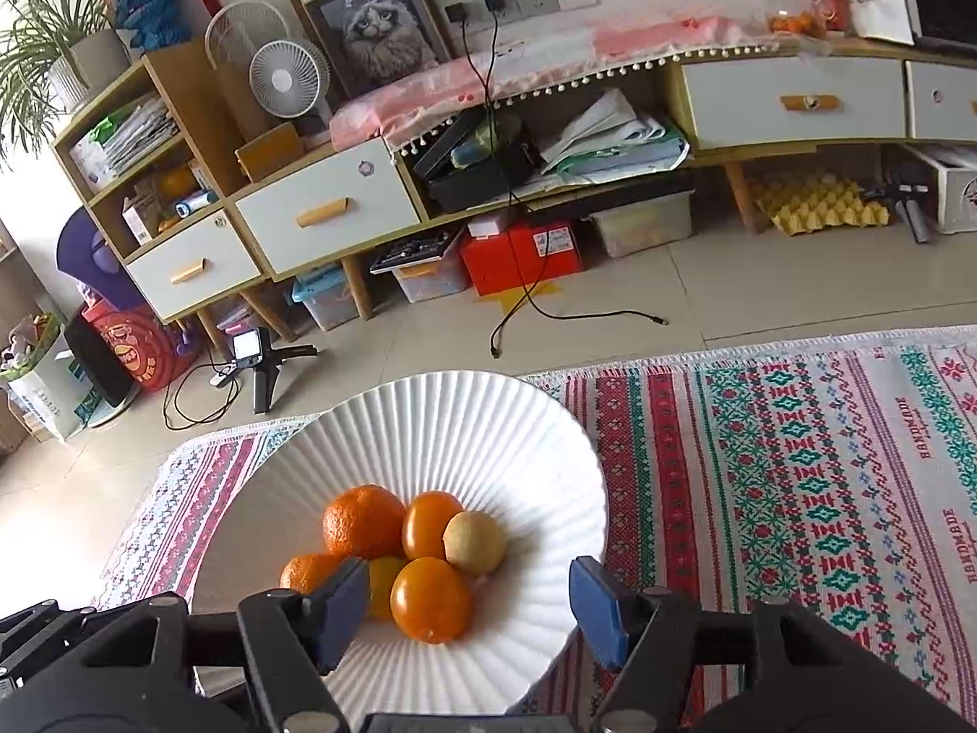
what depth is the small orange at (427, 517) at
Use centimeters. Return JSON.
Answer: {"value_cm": 17.9}
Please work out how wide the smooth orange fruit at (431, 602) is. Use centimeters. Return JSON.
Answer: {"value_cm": 2.4}
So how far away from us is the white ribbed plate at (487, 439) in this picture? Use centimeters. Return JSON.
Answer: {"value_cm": 20.2}
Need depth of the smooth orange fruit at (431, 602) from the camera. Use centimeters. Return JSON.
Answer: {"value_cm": 15.4}
